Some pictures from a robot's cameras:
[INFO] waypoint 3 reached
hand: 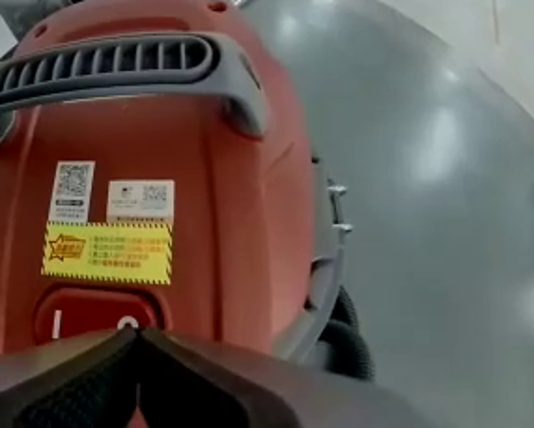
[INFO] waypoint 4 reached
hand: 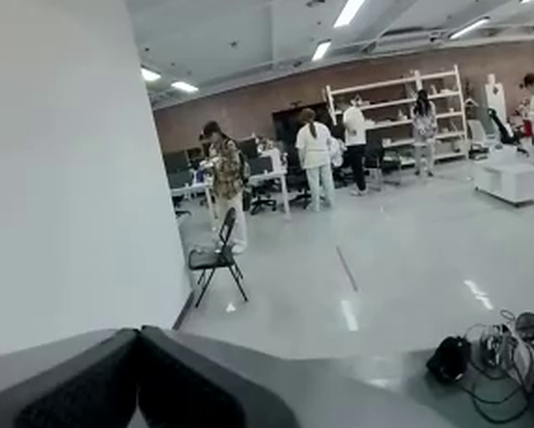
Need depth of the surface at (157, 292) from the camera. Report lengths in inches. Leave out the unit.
73.8
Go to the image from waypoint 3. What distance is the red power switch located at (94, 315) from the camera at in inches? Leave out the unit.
4.0
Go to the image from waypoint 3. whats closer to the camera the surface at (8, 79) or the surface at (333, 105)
surface at (8, 79)
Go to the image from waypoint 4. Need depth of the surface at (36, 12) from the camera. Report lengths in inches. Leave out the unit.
33.3
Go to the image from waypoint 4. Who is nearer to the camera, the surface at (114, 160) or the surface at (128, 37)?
surface at (114, 160)
